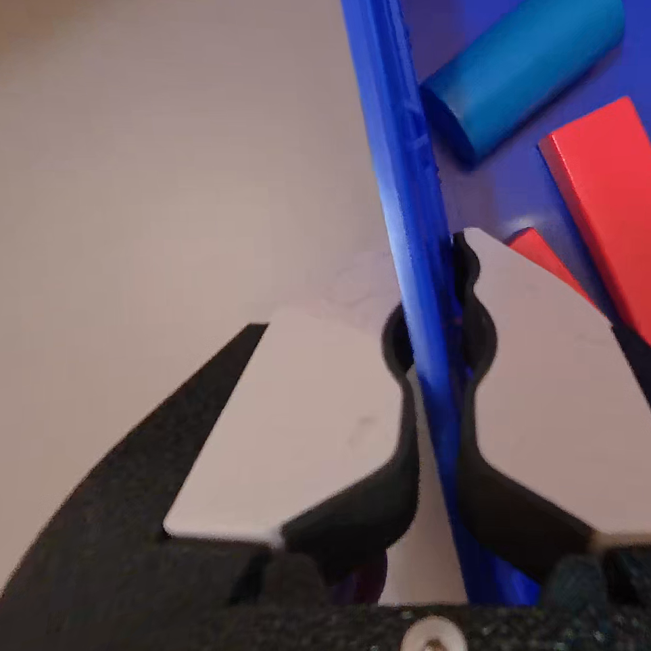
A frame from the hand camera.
> Which is more close to camera, the surface at 464,241 or the surface at 184,202?
the surface at 464,241
> Has the surface at 611,547 got more than 20 millimetres of space between it and the camera? (yes/no)
yes
> 41 millimetres: is the surface at 82,526 farther than that from the camera? (yes/no)
yes
> What is the distance between the camera and the surface at 322,599?
60 millimetres
> The surface at 420,356 and the surface at 184,202: distance?
131 millimetres
> distance the surface at 82,526 and the surface at 464,241
81 millimetres
